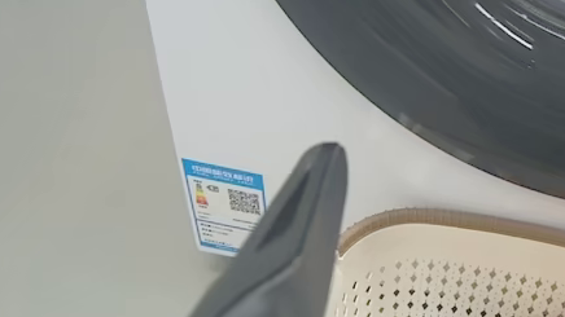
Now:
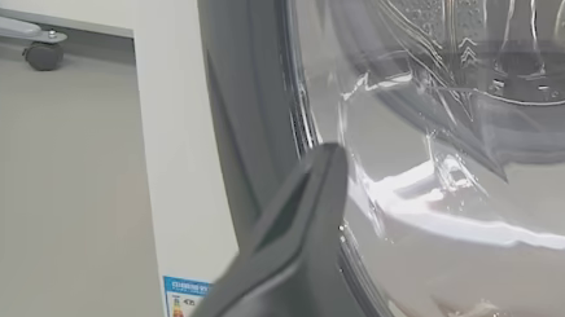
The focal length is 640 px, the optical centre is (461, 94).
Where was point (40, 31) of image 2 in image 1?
out of view
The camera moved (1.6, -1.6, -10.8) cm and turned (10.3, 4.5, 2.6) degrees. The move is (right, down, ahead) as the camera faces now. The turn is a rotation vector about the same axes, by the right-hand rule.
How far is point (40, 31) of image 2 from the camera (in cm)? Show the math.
Match in image 1: out of view, so can't triangulate
Depth ≈ 112.9 cm
